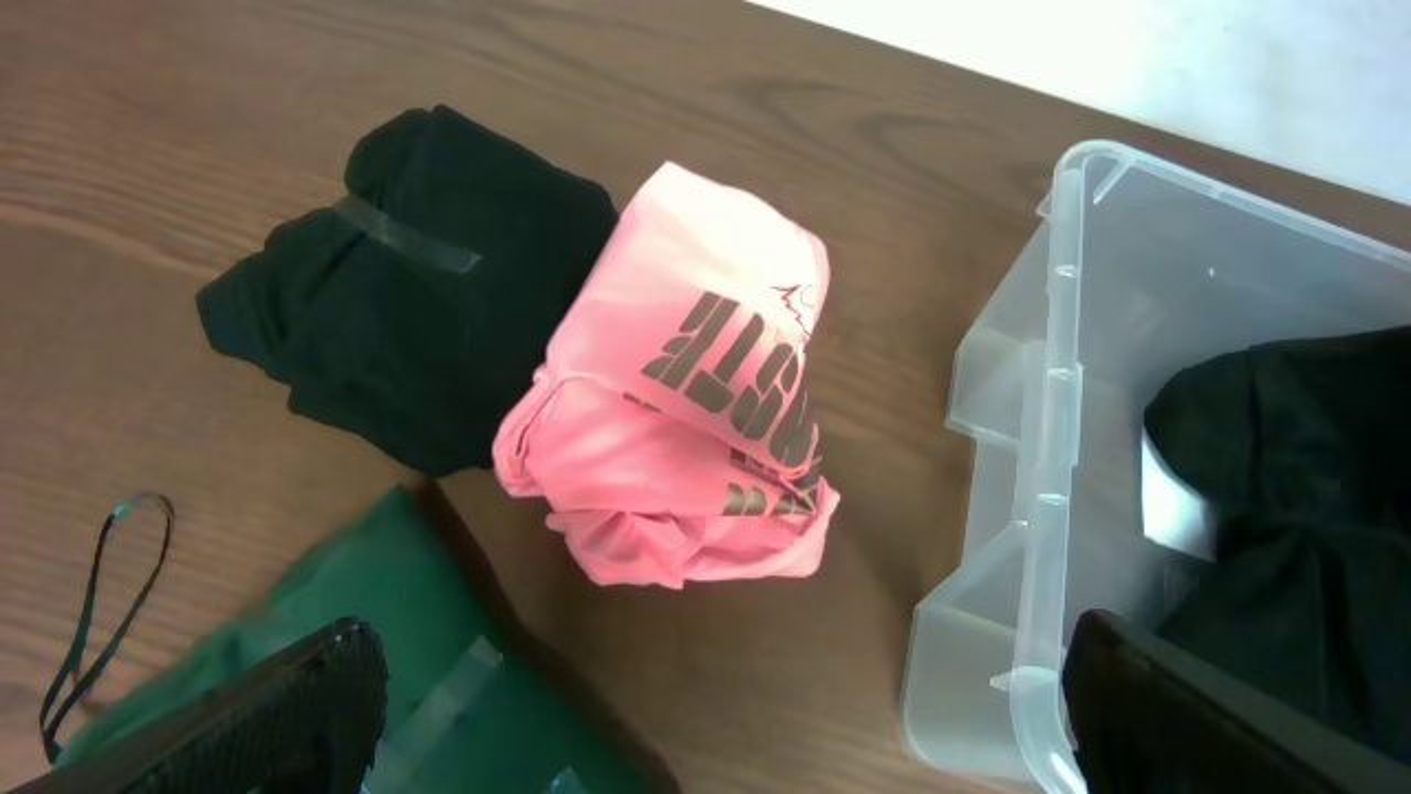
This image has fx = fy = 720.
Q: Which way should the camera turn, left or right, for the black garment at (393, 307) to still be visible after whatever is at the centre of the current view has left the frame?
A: Left
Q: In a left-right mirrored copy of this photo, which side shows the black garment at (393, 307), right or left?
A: Right
